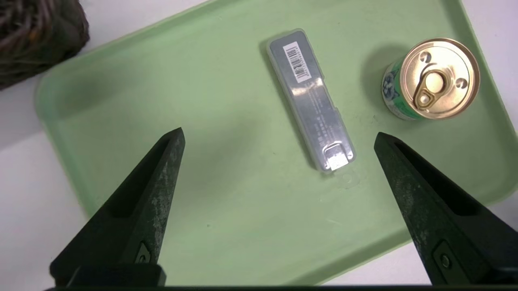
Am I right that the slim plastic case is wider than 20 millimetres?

yes

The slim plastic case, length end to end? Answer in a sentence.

Tip to tip, the slim plastic case measures about 124 millimetres.

